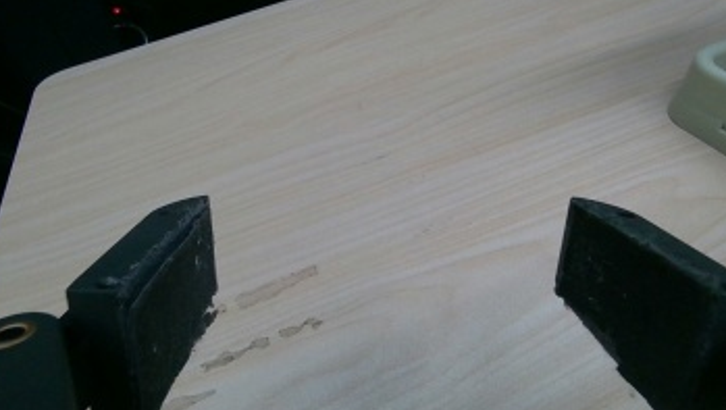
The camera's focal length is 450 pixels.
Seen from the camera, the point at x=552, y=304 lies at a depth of 0.18 meters.
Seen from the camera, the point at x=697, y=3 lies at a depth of 0.34 meters.
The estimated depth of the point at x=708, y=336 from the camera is 0.07 meters.
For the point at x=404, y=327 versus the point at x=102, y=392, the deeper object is the point at x=404, y=327.
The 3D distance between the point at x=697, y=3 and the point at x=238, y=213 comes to 0.36 meters.
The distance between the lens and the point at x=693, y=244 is 0.19 meters.
